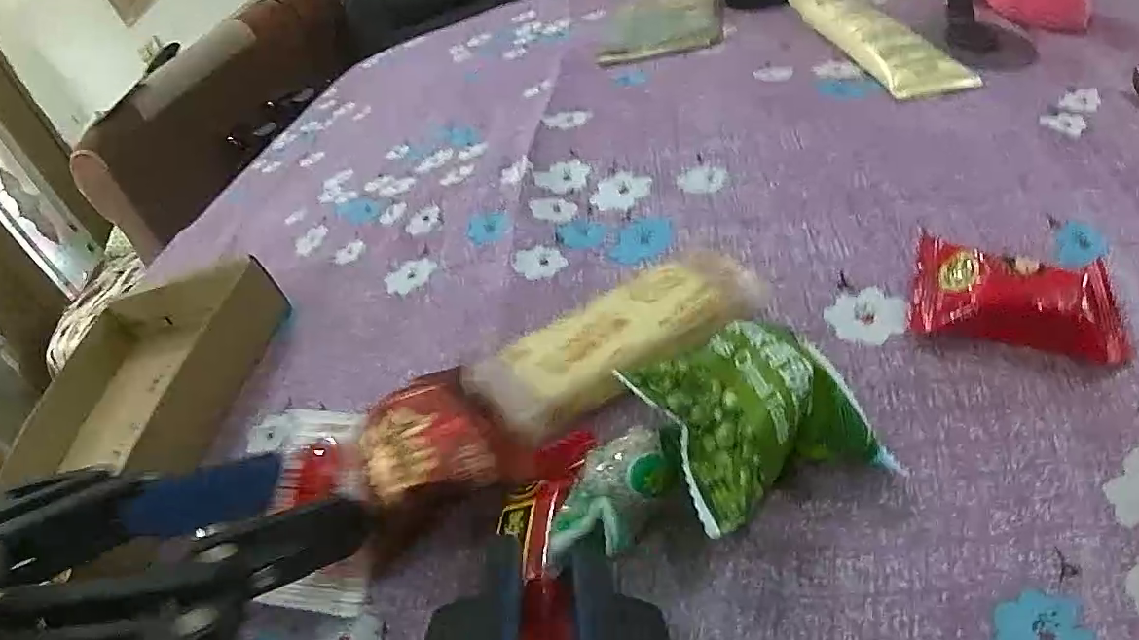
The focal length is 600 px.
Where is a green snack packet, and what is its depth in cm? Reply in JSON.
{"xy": [627, 473], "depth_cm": 13.4}
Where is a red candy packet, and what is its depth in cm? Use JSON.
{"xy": [973, 293], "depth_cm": 13.1}
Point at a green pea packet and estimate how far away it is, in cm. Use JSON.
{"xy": [756, 402], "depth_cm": 12.6}
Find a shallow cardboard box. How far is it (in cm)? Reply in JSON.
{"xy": [108, 419], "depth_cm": 31.0}
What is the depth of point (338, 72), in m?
1.518
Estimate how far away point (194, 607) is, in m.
0.102
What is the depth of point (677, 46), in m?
0.323
